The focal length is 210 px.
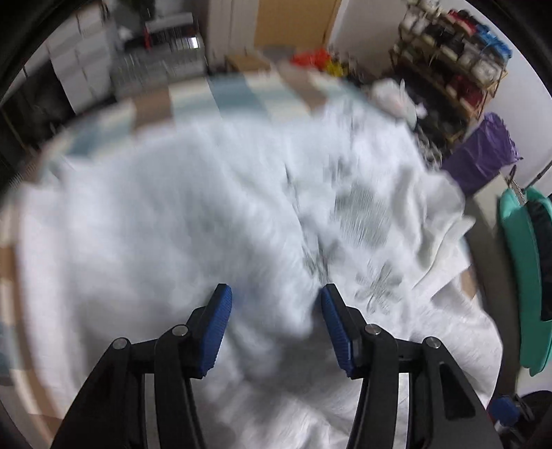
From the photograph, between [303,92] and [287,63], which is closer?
[303,92]

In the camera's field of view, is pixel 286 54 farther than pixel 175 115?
Yes

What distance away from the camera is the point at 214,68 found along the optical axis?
2.853ft

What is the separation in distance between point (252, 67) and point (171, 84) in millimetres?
373

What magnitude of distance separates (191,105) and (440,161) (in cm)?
119.9

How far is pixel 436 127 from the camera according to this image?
33.03 inches

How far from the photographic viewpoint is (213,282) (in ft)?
0.43

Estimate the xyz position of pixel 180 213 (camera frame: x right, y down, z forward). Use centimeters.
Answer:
(-7.0, -0.8, 14.5)

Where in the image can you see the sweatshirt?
(171, 224)

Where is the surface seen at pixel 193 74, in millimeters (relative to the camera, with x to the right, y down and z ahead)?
(-366, -676, 735)

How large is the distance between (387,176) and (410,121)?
890mm

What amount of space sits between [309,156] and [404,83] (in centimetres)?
116.7

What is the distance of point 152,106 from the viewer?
0.774 ft

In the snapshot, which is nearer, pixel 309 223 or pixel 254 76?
pixel 309 223

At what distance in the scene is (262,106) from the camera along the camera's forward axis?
0.852 ft

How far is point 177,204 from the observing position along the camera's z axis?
147 millimetres

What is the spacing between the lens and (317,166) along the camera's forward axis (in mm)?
200

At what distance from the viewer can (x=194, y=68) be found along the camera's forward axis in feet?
2.33
